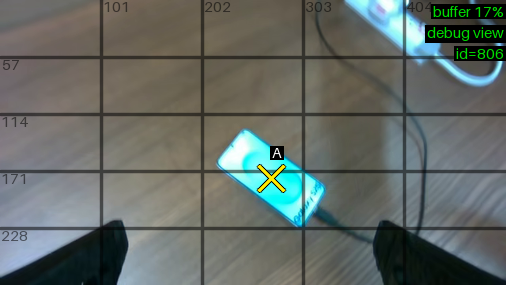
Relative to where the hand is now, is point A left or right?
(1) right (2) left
1
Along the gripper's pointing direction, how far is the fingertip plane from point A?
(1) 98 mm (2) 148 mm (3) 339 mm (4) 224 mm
4
